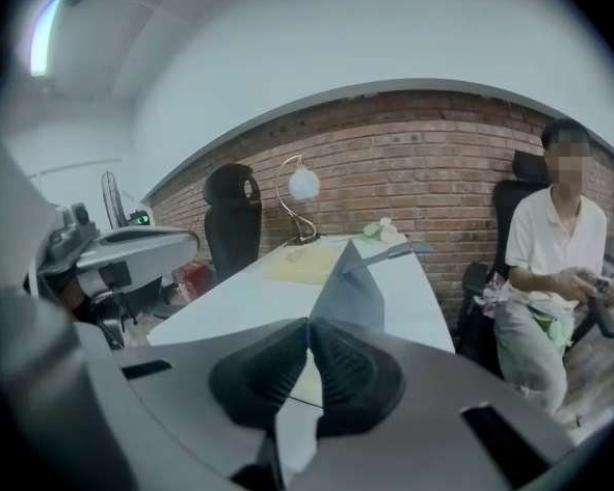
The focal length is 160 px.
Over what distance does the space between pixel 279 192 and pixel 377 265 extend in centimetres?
68.6

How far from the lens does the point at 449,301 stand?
701 mm

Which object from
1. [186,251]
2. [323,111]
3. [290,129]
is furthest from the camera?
[290,129]

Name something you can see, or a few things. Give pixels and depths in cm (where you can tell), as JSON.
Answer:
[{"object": "cover", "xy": [349, 287]}, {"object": "globe lamp", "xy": [303, 185], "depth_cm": 59.6}]

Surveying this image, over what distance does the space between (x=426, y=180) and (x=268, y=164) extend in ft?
2.797

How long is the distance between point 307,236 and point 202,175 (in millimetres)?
1085

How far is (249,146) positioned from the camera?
2.837ft

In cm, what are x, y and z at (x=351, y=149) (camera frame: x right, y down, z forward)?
(21.4, -46.5, 67.1)

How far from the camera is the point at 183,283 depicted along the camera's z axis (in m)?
1.436

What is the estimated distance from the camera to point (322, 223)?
85.6 centimetres

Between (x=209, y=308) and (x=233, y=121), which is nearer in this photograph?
(x=209, y=308)

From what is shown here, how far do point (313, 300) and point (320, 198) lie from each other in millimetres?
599

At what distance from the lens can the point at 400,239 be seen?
24.50 inches

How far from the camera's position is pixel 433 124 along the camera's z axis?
0.478 m

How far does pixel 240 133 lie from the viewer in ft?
2.653

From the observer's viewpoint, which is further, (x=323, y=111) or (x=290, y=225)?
(x=290, y=225)

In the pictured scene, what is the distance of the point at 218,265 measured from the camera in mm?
524

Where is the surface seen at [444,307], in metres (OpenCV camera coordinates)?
(0.823, 0.385, 0.724)
